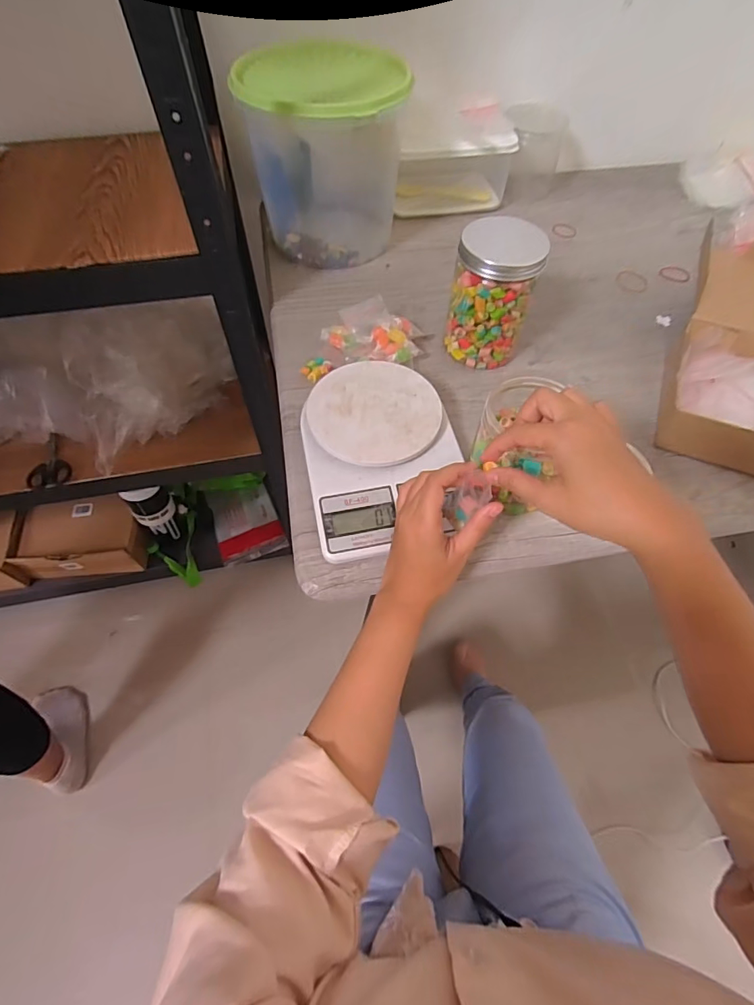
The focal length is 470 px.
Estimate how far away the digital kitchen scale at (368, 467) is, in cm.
46.5
